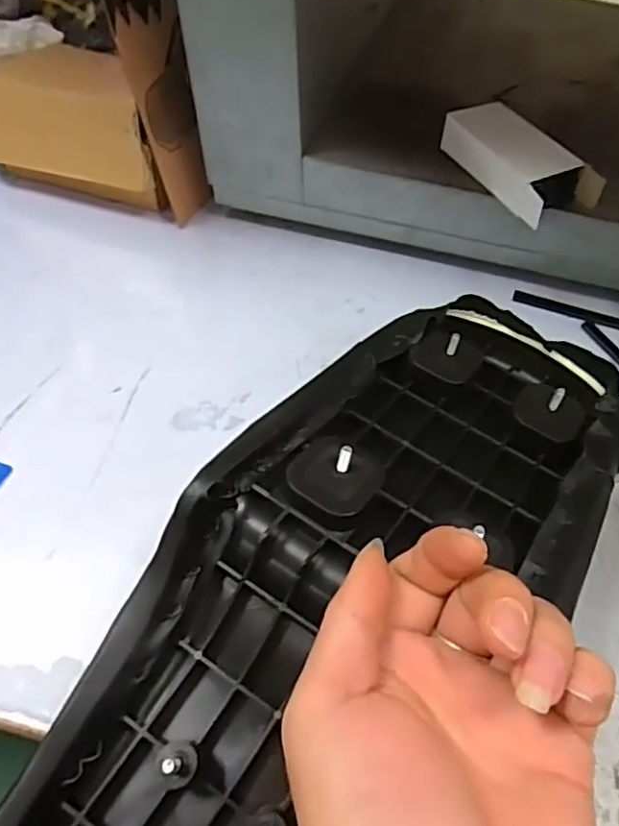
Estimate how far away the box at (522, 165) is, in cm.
54.8
